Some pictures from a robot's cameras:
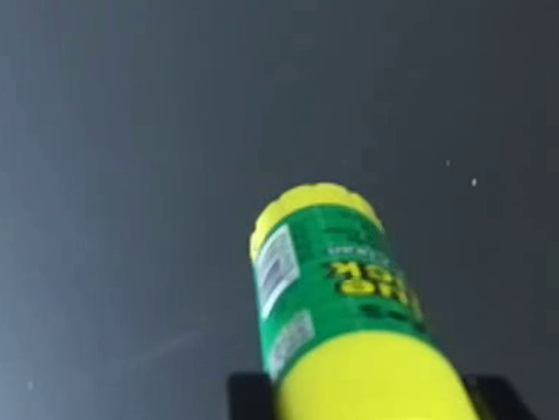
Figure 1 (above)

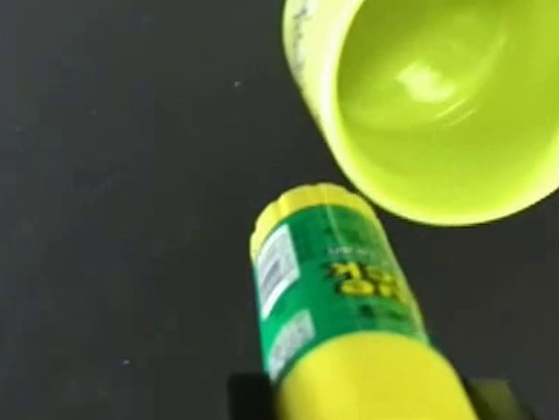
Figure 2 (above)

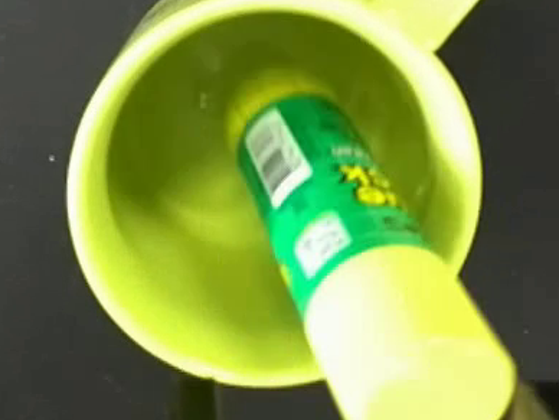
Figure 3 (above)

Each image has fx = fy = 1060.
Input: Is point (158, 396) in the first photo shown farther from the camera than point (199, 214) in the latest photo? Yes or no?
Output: yes
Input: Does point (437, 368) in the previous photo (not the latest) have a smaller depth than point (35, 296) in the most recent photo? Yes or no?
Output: yes
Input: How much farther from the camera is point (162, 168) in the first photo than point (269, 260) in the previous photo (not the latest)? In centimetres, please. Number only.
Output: 19.9
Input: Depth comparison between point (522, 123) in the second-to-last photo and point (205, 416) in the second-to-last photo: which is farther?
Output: point (205, 416) in the second-to-last photo
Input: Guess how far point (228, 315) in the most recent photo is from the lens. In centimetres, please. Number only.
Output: 26.7
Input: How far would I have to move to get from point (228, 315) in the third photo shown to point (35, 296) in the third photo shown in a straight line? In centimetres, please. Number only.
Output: 8.7
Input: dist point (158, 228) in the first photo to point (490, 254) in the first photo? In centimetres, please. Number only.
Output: 13.1
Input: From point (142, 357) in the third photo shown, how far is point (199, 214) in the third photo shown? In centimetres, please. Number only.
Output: 6.2
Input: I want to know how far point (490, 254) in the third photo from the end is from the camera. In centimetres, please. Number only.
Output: 42.7
